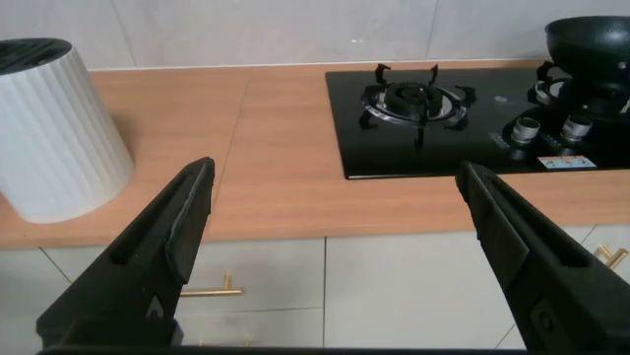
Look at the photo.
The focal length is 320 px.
Find the depth of pixel (x=354, y=94). Round it. Tell me briefly. Looks like 70 centimeters.
Distance from camera to pixel (x=300, y=15) minus distance to pixel (x=371, y=141): what is it? Round it. Answer in a sentence. I'd say 22 centimeters.
Is pixel (x=286, y=251) nearer to the point the photo was taken from than pixel (x=543, y=108)? Yes.
How far does the camera sit from pixel (x=559, y=104)? Round it. Answer in a sentence. That's 66 centimeters.
